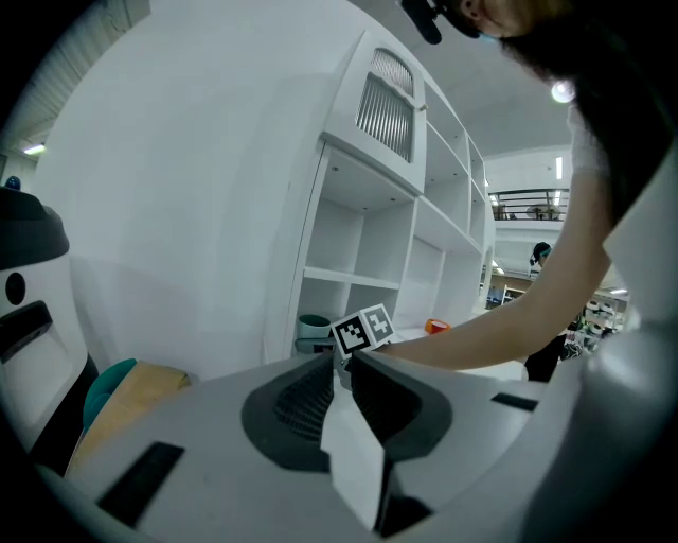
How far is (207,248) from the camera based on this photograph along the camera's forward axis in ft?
1.17

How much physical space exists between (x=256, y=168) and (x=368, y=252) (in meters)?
0.43

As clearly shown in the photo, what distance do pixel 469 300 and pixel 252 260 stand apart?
3.538 feet

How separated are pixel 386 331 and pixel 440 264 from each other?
89.2 cm

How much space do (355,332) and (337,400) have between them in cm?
17.0

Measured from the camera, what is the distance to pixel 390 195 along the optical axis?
394 mm

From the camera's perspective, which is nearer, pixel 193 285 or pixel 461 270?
pixel 193 285

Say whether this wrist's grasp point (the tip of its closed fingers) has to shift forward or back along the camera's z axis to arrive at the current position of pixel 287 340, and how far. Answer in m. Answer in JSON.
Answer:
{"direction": "forward", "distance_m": 0.171}

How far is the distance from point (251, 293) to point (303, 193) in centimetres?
32.6

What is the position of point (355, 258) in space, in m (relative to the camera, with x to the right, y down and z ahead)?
(0.058, -0.051, 0.595)

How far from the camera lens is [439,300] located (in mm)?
932

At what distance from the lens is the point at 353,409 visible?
0.26 meters

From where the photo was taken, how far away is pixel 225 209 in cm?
36.8

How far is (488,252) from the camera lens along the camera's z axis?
152.5 centimetres

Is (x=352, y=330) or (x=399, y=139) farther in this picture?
(x=399, y=139)

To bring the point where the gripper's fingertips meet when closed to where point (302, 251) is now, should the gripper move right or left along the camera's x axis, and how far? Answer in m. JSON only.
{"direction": "left", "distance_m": 0.071}

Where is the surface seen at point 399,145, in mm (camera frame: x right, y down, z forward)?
(149, -313, 323)

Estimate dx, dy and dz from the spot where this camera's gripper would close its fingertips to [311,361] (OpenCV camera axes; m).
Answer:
(-0.025, 0.001, -0.020)

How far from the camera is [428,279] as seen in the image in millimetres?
879

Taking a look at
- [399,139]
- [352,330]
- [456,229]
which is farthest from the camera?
[456,229]

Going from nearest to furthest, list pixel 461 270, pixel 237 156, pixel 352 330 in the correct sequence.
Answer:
pixel 352 330, pixel 237 156, pixel 461 270

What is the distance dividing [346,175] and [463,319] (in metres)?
0.98

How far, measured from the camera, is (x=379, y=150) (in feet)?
0.96

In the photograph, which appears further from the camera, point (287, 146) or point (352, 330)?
point (287, 146)

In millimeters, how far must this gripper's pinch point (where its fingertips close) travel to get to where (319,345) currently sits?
204

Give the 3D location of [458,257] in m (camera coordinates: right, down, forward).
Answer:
(0.734, -0.091, 0.859)

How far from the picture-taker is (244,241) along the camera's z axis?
403 mm
